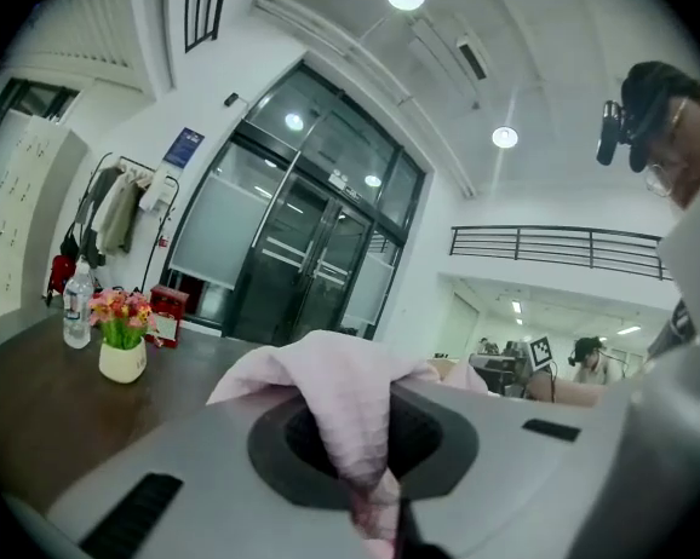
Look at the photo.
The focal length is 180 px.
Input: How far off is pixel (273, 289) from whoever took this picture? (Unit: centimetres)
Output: It's 241.2 cm away.
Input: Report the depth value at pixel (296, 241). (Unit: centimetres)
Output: 250.8 cm or so.
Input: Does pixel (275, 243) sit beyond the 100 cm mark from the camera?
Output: yes
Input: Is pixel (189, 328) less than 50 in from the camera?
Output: no
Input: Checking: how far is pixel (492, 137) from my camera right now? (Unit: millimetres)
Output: Looks like 2496 mm.
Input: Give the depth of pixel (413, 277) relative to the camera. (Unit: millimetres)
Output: It's roughly 3585 mm from the lens.
